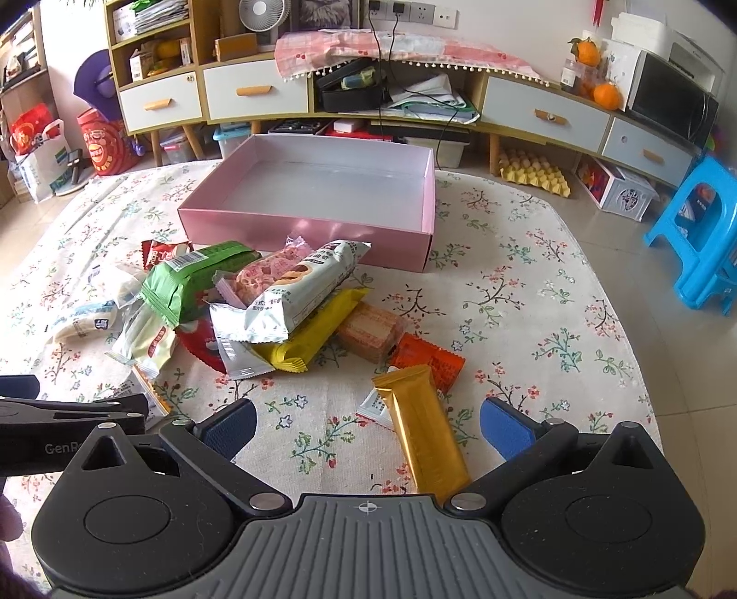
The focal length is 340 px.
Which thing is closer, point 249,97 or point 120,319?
point 120,319

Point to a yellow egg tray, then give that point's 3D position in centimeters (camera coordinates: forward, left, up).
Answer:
(534, 173), at (109.3, -61.3, 53.8)

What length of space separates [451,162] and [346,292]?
1039mm

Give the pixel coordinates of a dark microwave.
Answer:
(670, 99)

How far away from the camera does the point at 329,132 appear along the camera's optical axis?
1.031m

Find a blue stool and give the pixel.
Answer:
[700, 230]

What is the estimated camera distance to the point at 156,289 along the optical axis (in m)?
0.222

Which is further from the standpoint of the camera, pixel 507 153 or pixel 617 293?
pixel 507 153

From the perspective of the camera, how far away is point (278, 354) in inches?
8.50

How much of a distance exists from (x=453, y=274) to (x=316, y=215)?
0.163 meters

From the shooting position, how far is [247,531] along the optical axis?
0.047 meters

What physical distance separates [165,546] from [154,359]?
0.230m

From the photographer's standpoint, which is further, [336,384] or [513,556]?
[336,384]

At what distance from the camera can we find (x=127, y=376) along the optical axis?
227 mm

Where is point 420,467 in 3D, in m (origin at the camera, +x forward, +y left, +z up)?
(0.191, -0.031, -0.089)

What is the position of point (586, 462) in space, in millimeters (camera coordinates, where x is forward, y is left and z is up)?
(74, -59, -39)

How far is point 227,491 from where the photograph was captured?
5.8cm

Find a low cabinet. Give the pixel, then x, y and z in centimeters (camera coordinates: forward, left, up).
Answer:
[258,94], at (89.8, 35.8, 72.4)

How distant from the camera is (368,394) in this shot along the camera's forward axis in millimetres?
235

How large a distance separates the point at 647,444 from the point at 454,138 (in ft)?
3.743

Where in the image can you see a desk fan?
(258, 16)

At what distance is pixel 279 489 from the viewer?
19.0cm

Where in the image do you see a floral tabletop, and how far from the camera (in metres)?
[529, 295], 0.306 metres
